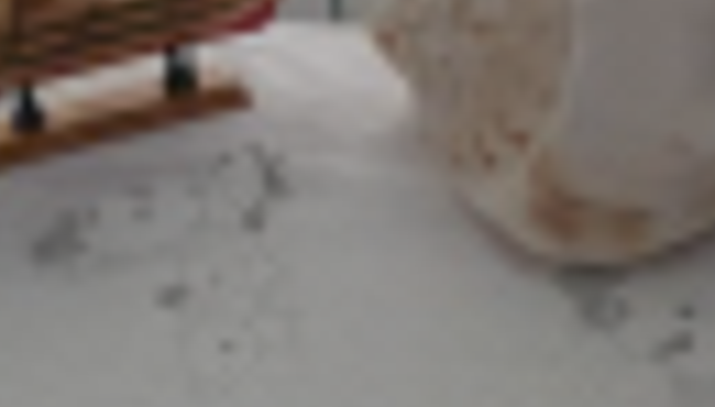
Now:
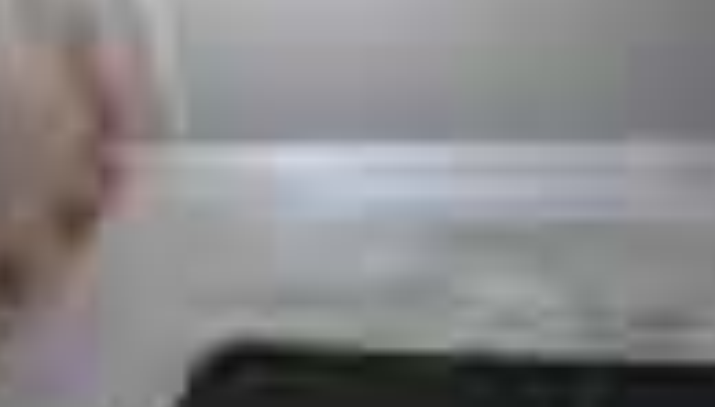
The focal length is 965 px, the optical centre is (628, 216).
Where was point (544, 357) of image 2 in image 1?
out of view
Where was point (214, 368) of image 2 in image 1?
out of view
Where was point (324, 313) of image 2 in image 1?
out of view
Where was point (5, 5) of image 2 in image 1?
out of view
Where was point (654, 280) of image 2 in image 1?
out of view
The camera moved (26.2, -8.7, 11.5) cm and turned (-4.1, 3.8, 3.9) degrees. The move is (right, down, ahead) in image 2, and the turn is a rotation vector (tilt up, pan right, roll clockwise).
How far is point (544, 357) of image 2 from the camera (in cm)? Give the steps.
Match in image 1: out of view, so can't triangulate
Depth by eye ≈ 28.4 cm
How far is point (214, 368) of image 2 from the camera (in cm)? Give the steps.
Match in image 1: out of view, so can't triangulate
Depth by eye ≈ 27.1 cm
